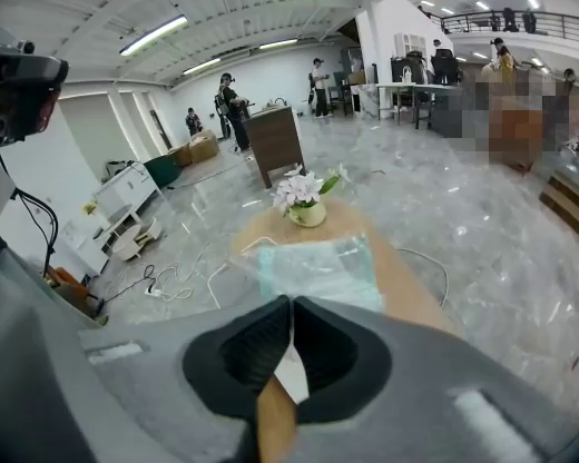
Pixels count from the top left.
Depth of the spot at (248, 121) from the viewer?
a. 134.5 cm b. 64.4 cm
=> a
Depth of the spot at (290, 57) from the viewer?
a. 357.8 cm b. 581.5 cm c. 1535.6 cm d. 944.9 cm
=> a
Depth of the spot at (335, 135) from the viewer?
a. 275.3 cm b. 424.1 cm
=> a
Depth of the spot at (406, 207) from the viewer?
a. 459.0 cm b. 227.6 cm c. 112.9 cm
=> c
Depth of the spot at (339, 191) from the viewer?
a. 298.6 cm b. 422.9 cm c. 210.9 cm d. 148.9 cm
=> d
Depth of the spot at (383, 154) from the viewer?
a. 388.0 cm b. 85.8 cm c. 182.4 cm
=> c
